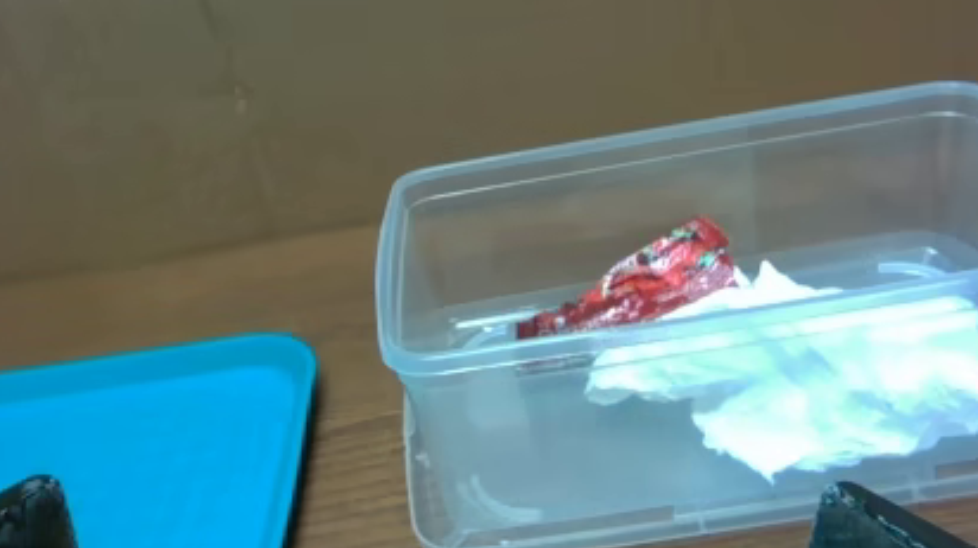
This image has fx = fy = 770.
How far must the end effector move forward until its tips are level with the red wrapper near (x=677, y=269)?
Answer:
11.7in
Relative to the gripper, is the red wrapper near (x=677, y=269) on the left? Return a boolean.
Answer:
false
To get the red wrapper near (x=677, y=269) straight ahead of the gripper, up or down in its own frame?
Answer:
down
